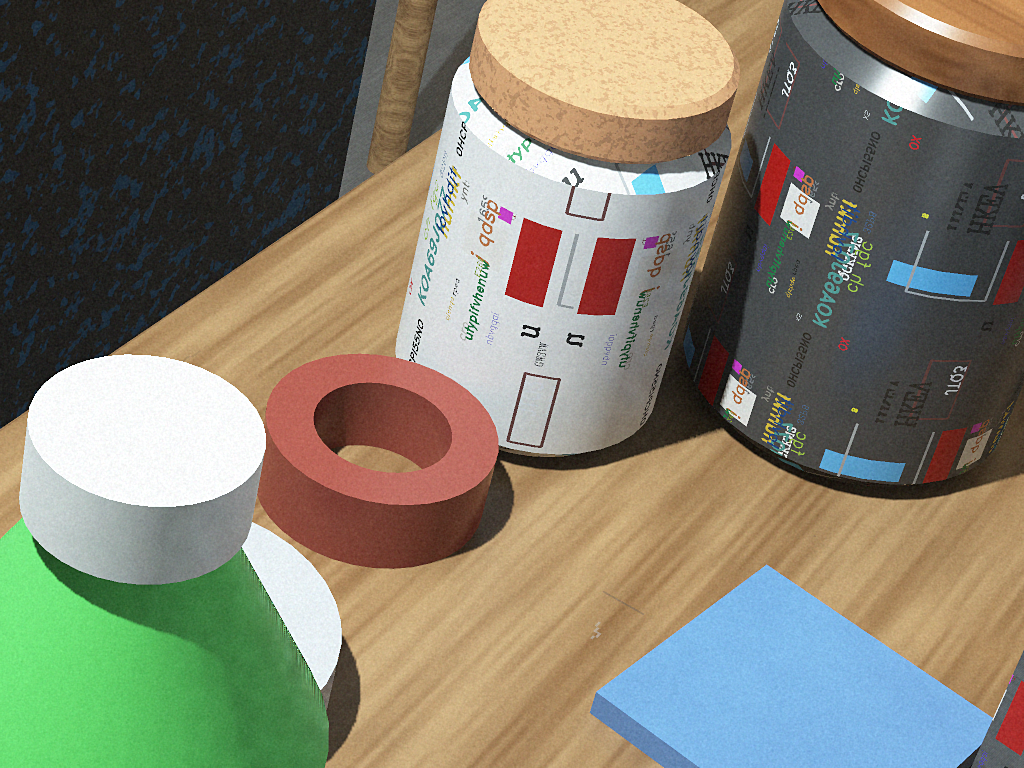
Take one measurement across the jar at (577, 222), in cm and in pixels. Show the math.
Real size: about 6.4 cm
Opposite edges: (429, 191), (700, 249)
Size in pixels = sqrt((700 - 429)^2 + (249 - 191)^2) = 277 px
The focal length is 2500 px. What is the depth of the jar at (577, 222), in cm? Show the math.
Distance from the camera = focal length * real size / size in pixels = 2500 * 6.4 / 277 = 57.8 cm
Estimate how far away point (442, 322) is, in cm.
58.5
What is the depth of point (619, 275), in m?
0.565
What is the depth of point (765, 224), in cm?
59.1
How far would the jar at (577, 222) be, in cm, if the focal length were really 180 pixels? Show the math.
Distance from the camera = focal length * real size / size in pixels = 180 * 6.4 / 277 = 4.2 cm
